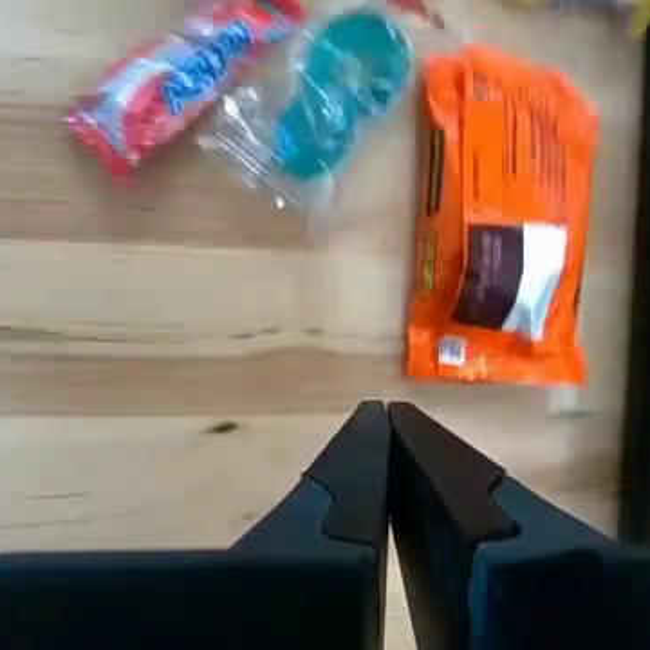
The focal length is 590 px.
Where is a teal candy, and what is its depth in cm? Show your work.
Location: (358, 64)
Opposite edges: (303, 67), (363, 119)
Size in the image = √((363 − 303)² + (119 − 67)²) = 79 px
Physical size ≈ 2.0 cm
Depth = focal length × physical size ÷ size in the image = 590 × 2.0 ÷ 79 = 14.9 cm
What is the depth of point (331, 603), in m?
0.035
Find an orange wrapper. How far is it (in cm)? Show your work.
Location: (511, 120)
Opposite edges: (495, 379), (512, 60)
Size in the image = √((512 − 495)² + (379 − 60)²) = 319 px
Physical size ≈ 8.7 cm
Depth = focal length × physical size ÷ size in the image = 590 × 8.7 ÷ 319 = 16.1 cm
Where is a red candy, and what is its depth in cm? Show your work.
Location: (177, 71)
Opposite edges: (162, 39), (214, 99)
Size in the image = √((214 − 162)² + (99 − 39)²) = 79 px
Physical size ≈ 1.9 cm
Depth = focal length × physical size ÷ size in the image = 590 × 1.9 ÷ 79 = 14.2 cm
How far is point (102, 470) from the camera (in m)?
0.151
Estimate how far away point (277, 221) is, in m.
0.155
